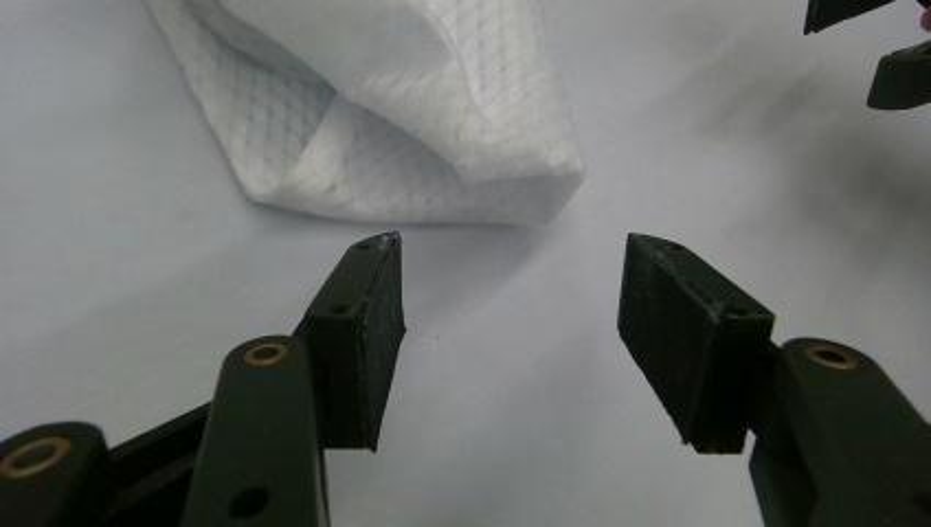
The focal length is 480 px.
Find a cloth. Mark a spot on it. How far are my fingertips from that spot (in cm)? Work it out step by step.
Where the fingertips would meet: pixel (508, 272), depth: about 11.2 cm
Cloth: pixel (385, 108), depth: about 12.9 cm
Ahead = object depth - fingertip depth = 12.9 - 11.2 = 1.7 cm
Right of the fingertips: about -3.2 cm
Down from the fingertips: about -4.4 cm
Distance = sqrt(ahead^2 + right^2 + down^2) = sqrt(1.7^2 + (-3.2)^2 + (-4.4)^2) = 5.7 cm
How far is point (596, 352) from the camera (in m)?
0.161
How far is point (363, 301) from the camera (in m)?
0.076
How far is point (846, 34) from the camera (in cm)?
31.5
